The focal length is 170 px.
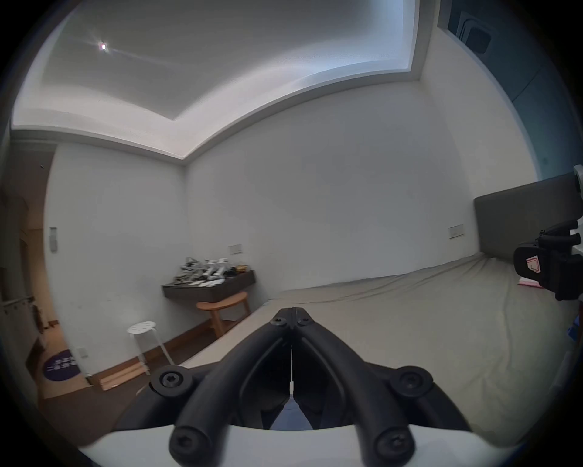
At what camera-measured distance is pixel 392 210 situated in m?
1.27

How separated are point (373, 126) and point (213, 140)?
5.876 feet

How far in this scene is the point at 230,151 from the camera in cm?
181.0

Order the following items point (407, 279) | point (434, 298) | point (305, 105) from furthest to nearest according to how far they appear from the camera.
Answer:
point (305, 105)
point (407, 279)
point (434, 298)

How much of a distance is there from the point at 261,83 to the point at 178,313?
9.323 ft

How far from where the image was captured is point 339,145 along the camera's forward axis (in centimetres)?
139.4

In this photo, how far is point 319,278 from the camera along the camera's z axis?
1.53m

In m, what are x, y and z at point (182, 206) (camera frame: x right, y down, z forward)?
(-1.499, -0.376, 2.057)

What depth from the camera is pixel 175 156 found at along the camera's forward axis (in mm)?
1855

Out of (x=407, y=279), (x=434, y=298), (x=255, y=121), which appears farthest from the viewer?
(x=255, y=121)

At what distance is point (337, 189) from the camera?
1.43 m

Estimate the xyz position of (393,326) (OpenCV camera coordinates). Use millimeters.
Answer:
(472, 427, 636)

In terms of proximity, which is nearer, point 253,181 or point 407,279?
point 407,279

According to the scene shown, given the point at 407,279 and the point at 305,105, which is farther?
the point at 305,105

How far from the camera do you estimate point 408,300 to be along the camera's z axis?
0.81 metres

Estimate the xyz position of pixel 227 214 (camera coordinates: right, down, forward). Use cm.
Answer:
(-73.0, -22.3, 185.8)

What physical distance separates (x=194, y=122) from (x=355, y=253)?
2.46m

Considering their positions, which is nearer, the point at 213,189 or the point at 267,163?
the point at 267,163

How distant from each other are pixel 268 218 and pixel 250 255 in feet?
1.47

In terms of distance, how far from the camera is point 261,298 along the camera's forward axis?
5.796 feet

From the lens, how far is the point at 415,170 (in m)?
1.17

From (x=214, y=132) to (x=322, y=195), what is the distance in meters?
1.56

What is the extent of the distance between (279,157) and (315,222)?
29.13 inches
